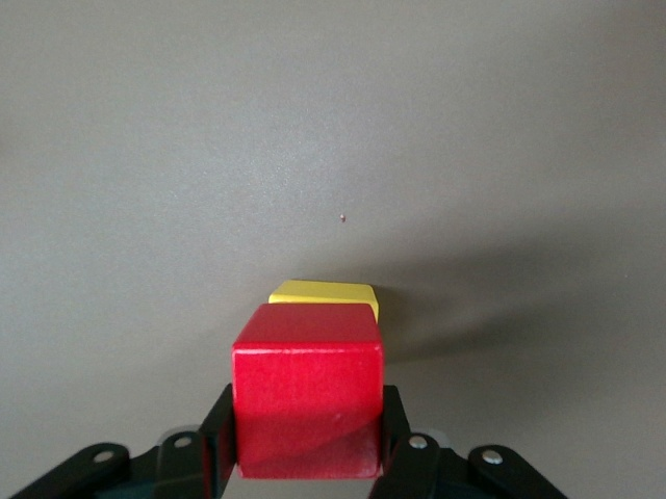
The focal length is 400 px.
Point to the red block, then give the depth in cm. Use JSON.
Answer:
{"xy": [307, 390], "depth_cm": 12.9}

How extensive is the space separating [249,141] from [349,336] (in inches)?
4.91

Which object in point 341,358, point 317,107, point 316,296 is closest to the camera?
point 341,358

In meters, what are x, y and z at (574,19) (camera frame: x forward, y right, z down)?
(0.199, 0.119, -0.117)

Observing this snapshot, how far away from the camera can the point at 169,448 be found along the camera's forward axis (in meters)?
0.11

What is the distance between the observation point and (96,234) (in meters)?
0.22

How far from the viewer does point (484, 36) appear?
20.2 centimetres

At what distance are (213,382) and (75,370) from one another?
0.08m

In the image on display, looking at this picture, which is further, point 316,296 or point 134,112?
point 134,112

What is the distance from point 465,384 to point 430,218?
9.4cm

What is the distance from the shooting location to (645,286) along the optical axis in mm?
213

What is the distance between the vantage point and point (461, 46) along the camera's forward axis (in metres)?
0.20

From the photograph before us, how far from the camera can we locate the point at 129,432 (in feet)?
0.75

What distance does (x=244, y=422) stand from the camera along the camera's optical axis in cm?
13.0

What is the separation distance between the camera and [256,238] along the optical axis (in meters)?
0.21

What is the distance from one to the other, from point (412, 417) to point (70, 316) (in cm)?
19.8

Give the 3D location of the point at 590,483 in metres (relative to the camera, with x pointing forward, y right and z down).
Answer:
(0.226, 0.143, 0.130)

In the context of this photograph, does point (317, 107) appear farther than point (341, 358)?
Yes
